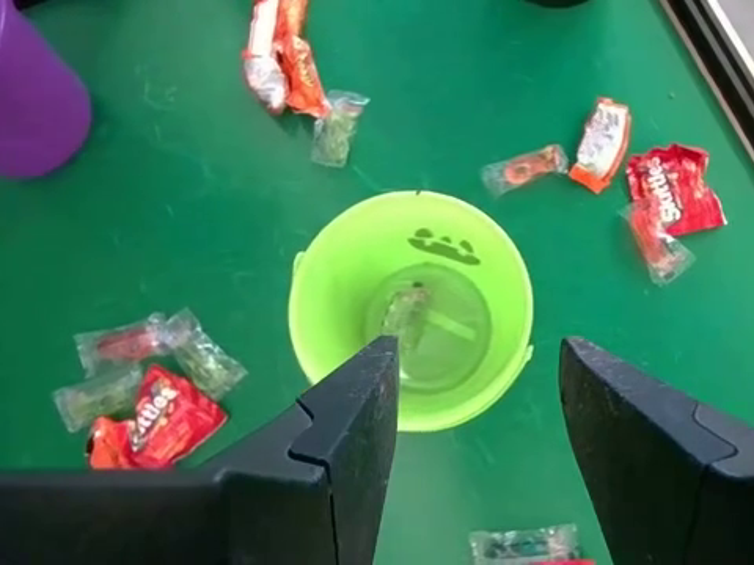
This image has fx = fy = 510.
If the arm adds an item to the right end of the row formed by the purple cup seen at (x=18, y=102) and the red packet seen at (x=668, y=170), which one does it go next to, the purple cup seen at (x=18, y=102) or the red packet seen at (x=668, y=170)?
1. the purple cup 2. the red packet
2. the red packet

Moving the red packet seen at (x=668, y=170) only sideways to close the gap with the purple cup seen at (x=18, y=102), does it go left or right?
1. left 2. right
1. left

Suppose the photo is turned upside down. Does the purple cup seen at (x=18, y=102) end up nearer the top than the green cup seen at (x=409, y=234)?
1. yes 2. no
2. no

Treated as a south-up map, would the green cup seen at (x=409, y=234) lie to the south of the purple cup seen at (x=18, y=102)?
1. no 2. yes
1. no

